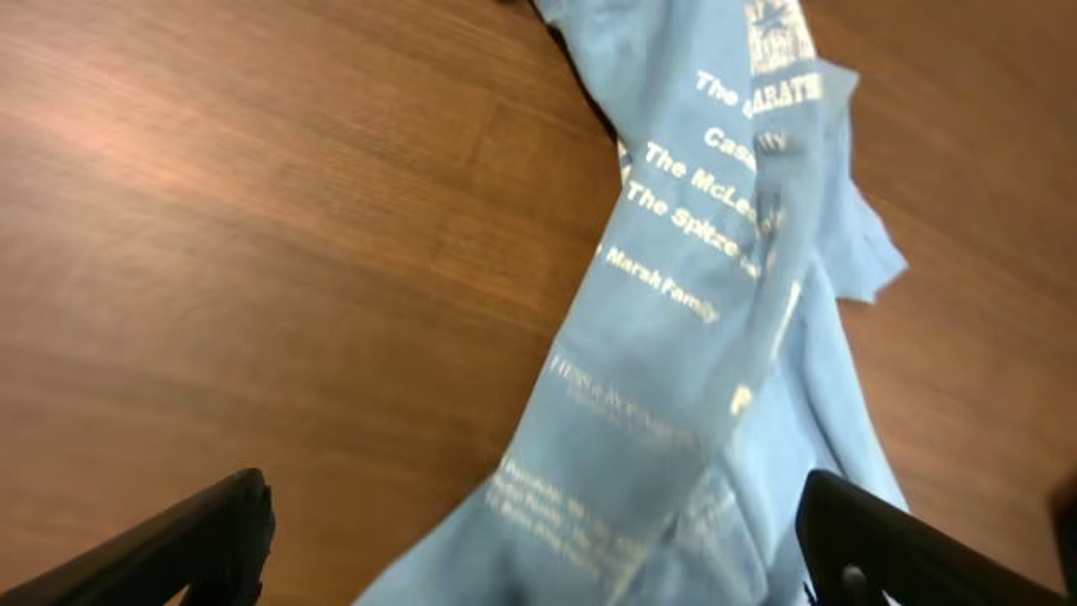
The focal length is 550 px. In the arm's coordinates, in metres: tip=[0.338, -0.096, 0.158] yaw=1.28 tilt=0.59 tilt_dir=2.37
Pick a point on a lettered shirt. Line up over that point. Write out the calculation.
Lettered shirt: at (707, 337)
Spot straight below the gripper: (431, 395)
Gap right in the picture ≈ 0.121 m
Gap up in the picture ≈ 0.028 m
Picture right, in the arm's axes = (cos(yaw), sin(yaw)) = (cos(1.28), sin(1.28)) = (0.287, 0.958)
Picture up, in the arm's axes = (-sin(yaw), cos(yaw)) = (-0.958, 0.287)
Move = gap right · picture right + gap up · picture up = 0.121 · (0.287, 0.958) + 0.028 · (-0.958, 0.287) = (0.008, 0.124) m
Goal = tip + move = (0.338, -0.096) + (0.008, 0.124) = (0.346, 0.028) m
Distance to move = √(0.008² + 0.124²) = 0.124 m
Lined up before moving (within 0.02 m)? 0.124 ≥ 0.02, so no
